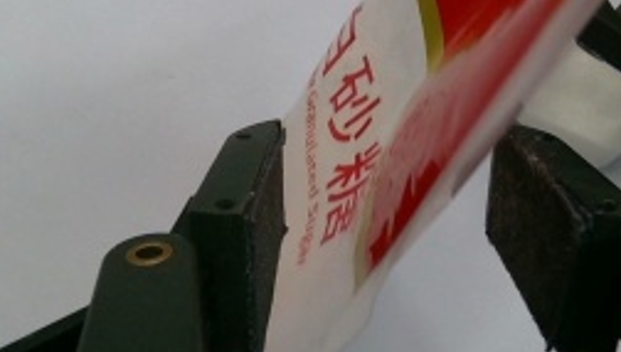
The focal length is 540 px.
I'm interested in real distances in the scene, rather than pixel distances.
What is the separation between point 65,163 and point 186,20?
3.97 inches

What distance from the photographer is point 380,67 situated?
0.133m

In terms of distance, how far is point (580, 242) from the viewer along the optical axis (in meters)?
0.073

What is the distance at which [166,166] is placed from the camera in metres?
0.238

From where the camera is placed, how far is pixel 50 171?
0.742 feet

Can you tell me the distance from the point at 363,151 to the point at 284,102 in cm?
14.6

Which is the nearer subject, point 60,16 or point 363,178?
point 363,178

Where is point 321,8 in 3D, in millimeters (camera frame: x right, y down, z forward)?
(7, -98, 309)

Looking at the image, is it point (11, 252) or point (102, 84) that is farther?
point (102, 84)

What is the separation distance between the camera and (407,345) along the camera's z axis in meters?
0.222

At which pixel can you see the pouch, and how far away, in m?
(454,48), 0.107 m

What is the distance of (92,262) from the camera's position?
0.695ft

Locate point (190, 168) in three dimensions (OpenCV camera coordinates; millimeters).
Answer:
(-53, -3, 240)

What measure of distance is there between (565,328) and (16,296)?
190mm

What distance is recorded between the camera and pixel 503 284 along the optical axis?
9.68 inches

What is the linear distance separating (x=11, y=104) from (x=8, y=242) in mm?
65

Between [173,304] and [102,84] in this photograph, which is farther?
[102,84]

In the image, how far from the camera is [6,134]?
230 millimetres
